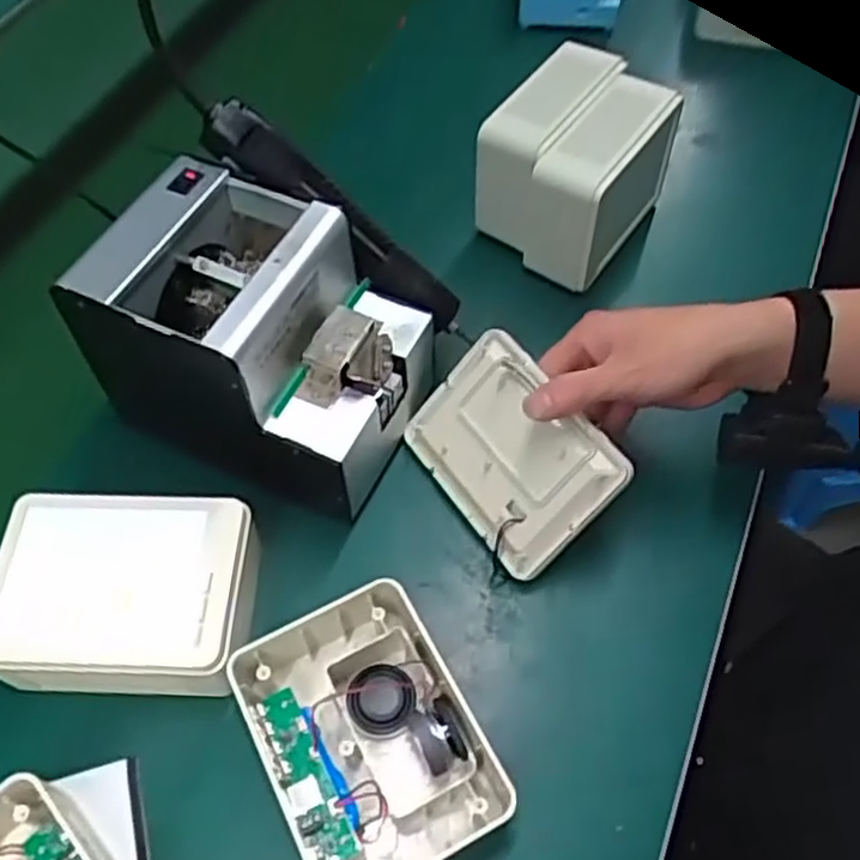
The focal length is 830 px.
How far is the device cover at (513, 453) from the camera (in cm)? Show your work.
Edge pixels: (440, 384), (582, 531)
Actual size ~ 12.7 cm
Apparent size = sqrt((582 - 440)**2 + (531 - 384)**2) = 204 px
Depth = focal length * actual size / apparent size = 830 * 12.7 / 204 = 51.7 cm
